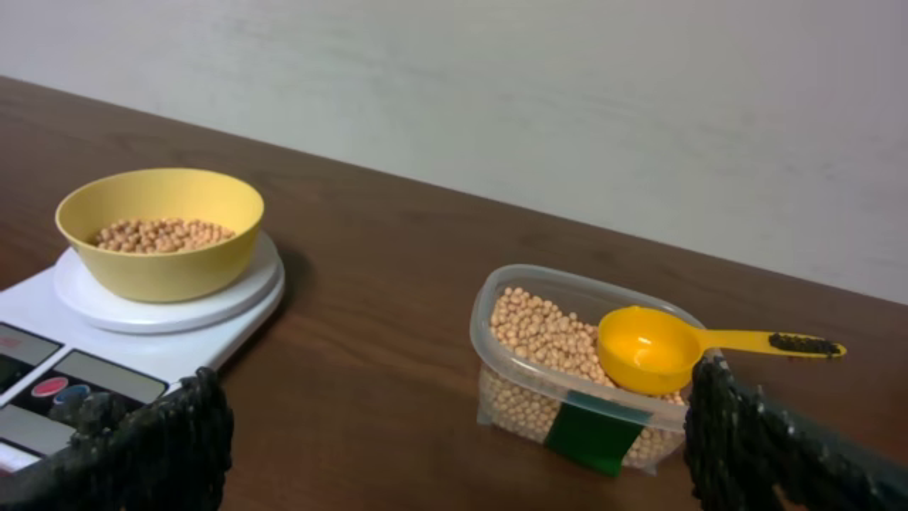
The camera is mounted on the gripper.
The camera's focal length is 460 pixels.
(1) State the lateral offset of the yellow scoop with respect to the gripper tips. A rough figure will do.
Solution: 5 inches right
(2) How far forward along the tool axis does the bowl at <187, 193> sit relative to the gripper's fingertips? A rough figure will do.
Solution: 10 inches
(3) How much further along its pointing direction must the tool tip go to reach the level of the yellow scoop? A rough figure will do.
Solution: 7 inches
